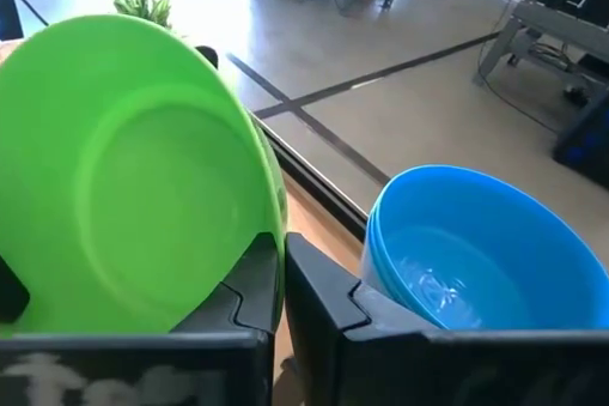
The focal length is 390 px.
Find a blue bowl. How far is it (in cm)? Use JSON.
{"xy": [479, 256], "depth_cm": 24.5}
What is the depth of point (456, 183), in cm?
23.1
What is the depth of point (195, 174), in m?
0.153
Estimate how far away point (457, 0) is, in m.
3.813
